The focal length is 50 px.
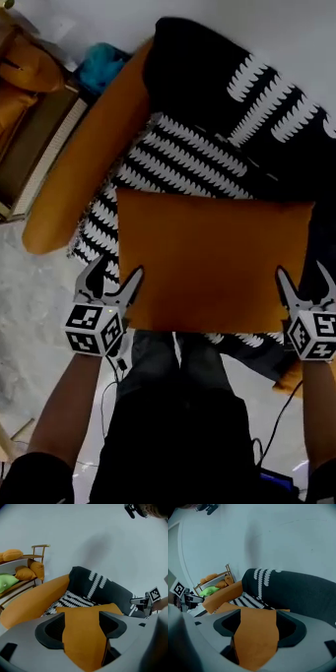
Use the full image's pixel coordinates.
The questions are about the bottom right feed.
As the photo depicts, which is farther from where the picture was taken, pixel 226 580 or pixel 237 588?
pixel 226 580

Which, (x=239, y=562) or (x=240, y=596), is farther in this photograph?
(x=239, y=562)

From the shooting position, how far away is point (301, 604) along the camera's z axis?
18.2 centimetres

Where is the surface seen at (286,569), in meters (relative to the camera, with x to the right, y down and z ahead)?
(0.200, -0.112, 0.241)

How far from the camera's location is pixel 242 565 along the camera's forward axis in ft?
2.199

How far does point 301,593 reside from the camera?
17.4 centimetres

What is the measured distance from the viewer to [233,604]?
50.9 cm

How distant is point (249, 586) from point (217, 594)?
0.358 m

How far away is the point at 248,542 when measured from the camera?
0.375 meters

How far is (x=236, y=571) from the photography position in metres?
0.968

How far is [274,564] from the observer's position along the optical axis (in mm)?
295

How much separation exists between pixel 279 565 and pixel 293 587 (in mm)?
153

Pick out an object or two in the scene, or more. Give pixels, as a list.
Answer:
- fabric (255, 642)

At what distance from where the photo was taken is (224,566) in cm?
97.9

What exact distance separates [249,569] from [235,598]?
1.223 ft

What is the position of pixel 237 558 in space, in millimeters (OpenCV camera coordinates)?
(-245, -461, 711)

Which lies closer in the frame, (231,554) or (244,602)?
(244,602)

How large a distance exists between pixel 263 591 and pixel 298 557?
33.3cm
